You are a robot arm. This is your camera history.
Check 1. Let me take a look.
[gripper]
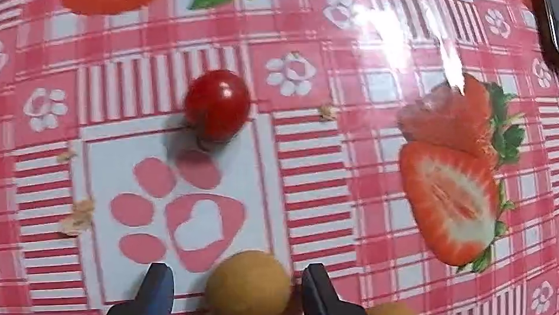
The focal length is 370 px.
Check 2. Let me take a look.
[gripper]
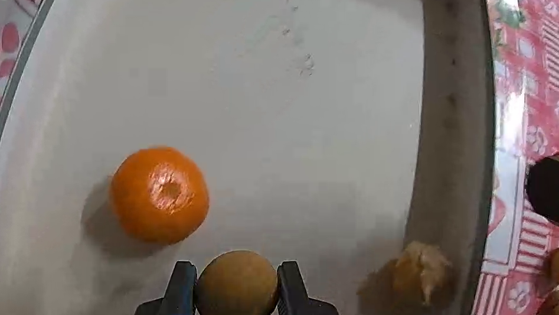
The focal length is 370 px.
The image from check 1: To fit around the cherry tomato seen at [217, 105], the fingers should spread 2.3 cm.
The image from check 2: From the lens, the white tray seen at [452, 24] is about 17.3 cm away.
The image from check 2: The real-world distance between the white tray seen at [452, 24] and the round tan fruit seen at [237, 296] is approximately 19.1 cm.
